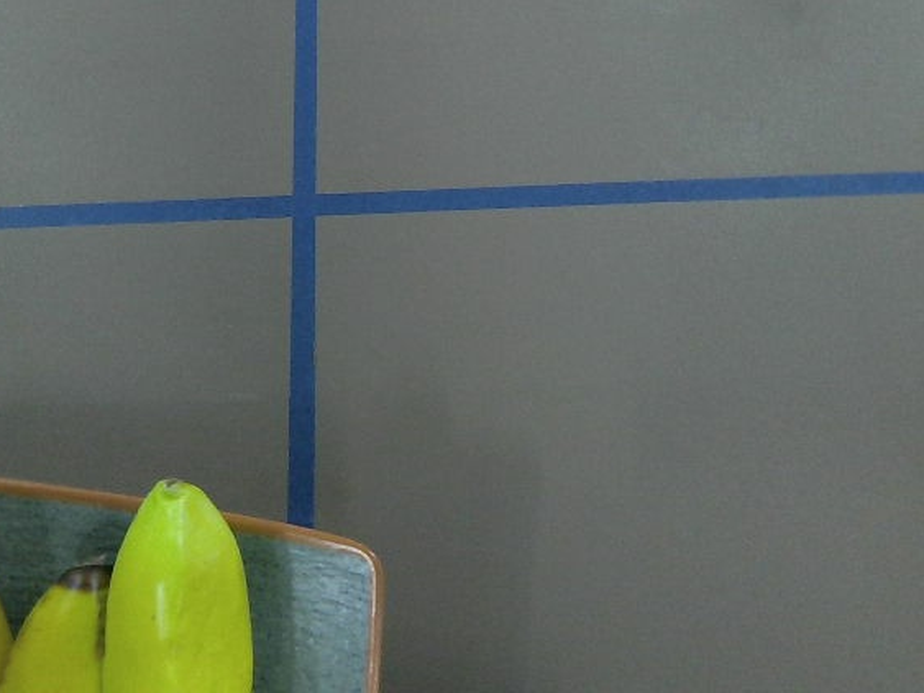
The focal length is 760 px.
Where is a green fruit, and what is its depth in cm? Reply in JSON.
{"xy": [179, 611], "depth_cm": 20.1}
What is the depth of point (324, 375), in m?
0.304
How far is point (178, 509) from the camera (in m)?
0.208
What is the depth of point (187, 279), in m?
0.317
